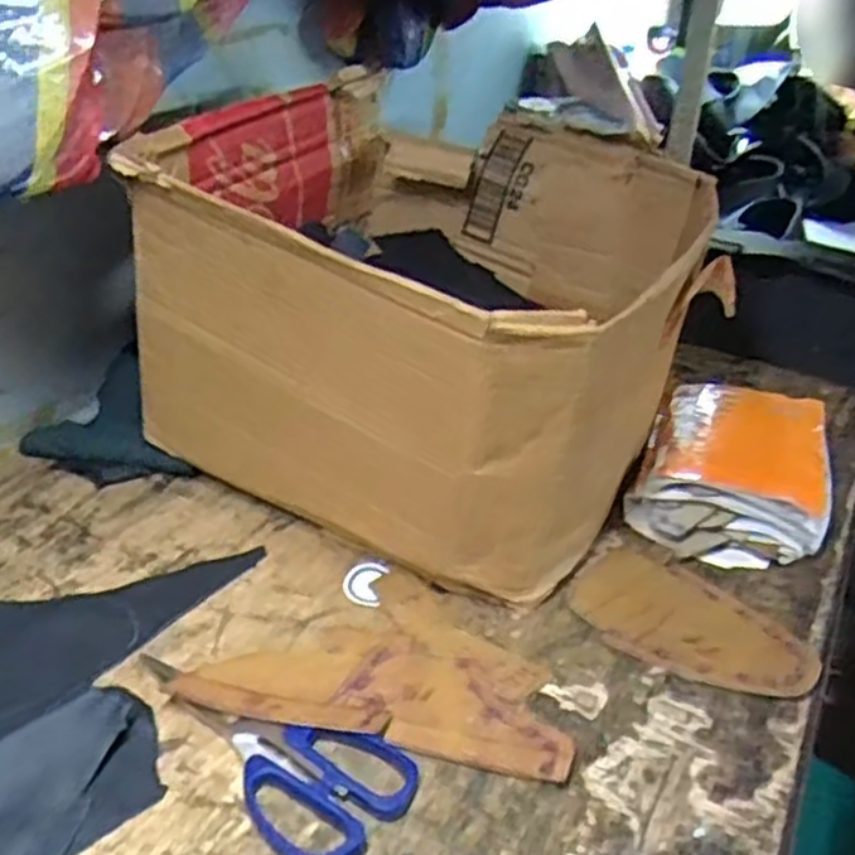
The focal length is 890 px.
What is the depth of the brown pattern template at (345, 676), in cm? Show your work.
Edge pixels: (172, 678), (573, 766)
Actual size ≈ 25.6 cm
Apparent size = √((573 - 172)² + (766 - 678)²) = 411 px
Depth = focal length × actual size / apparent size = 890 × 25.6 / 411 = 55.4 cm
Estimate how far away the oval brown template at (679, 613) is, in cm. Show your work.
Edge pixels: (576, 575), (815, 684)
Actual size ≈ 18.0 cm
Apparent size = √((815 - 576)² + (684 - 575)²) = 263 px
Depth = focal length × actual size / apparent size = 890 × 18.0 / 263 = 60.9 cm
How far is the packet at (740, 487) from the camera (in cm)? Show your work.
Edge pixels: (624, 497), (831, 496)
Actual size ≈ 17.2 cm
Apparent size = √((831 - 624)² + (497 - 496)²) = 207 px
Depth = focal length × actual size / apparent size = 890 × 17.2 / 207 = 74.0 cm
